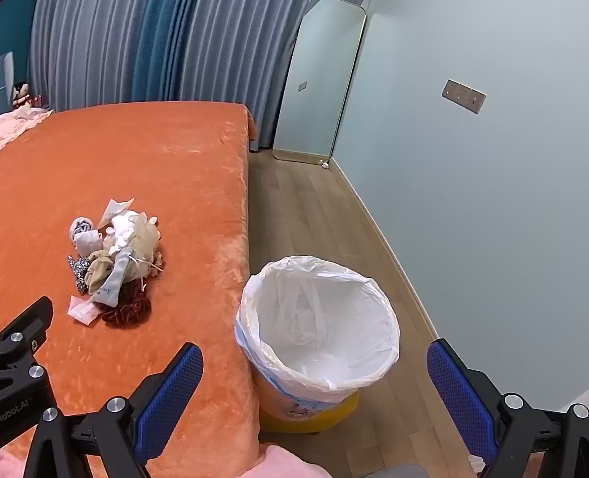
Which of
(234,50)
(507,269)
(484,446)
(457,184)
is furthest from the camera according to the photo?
(234,50)

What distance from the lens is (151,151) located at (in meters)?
0.815

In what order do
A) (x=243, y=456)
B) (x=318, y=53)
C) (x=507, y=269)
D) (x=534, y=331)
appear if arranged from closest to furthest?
(x=243, y=456) → (x=534, y=331) → (x=507, y=269) → (x=318, y=53)

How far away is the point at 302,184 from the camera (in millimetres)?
1922

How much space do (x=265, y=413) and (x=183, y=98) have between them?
2.094 meters

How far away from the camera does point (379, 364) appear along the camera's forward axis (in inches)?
15.25

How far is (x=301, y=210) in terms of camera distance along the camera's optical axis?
1646 mm

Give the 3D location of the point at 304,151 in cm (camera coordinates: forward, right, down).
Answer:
(227.8, 7.6, -74.6)

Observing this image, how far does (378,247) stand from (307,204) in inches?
20.41

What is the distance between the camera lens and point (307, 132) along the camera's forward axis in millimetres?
2177

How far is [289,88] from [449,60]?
4.194 feet

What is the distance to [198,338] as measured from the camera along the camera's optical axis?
361 millimetres

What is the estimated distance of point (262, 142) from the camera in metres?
2.172

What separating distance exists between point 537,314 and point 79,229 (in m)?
1.187

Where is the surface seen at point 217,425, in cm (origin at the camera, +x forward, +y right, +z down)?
(27.1, -9.9, 22.1)

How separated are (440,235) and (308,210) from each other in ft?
2.685

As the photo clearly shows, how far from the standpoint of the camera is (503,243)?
0.733 metres

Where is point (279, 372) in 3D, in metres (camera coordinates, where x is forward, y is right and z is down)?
(0.313, -0.020, 0.163)

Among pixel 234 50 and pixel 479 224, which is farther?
pixel 234 50

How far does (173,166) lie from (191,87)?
1.447m

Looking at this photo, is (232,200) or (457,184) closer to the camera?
(232,200)

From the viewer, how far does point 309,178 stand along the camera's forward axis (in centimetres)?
201.8
